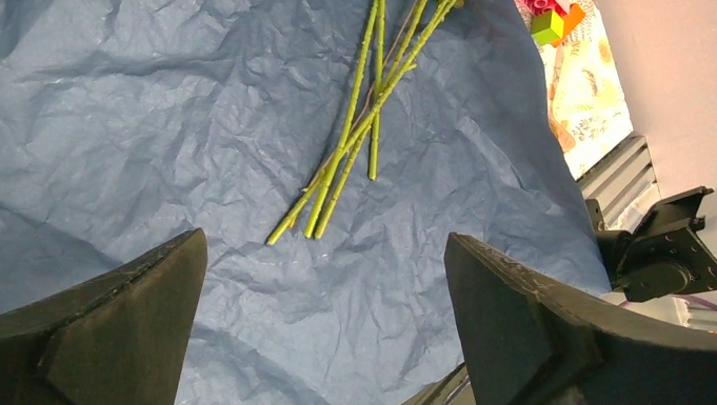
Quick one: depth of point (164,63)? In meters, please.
Estimated at 0.254 m.
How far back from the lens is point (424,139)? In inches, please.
Looks like 15.2 in.
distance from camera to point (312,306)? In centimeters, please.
It's about 30.6 cm away.
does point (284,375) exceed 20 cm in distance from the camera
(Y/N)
Y
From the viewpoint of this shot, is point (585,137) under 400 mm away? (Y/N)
N
